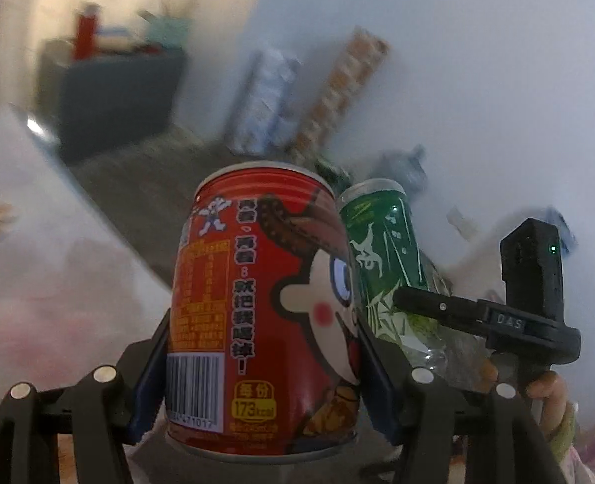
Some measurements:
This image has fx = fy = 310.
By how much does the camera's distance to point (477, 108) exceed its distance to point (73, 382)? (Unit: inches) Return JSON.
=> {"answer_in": 39.2}
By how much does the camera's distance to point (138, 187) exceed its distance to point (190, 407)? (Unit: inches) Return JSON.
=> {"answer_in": 34.6}
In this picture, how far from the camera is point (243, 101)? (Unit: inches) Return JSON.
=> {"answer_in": 48.9}
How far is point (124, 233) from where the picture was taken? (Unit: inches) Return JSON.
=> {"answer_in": 31.8}
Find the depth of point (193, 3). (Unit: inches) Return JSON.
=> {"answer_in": 33.5}
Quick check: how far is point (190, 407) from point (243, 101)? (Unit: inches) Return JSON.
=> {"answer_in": 53.7}
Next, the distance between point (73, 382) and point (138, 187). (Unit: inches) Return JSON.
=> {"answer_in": 35.6}
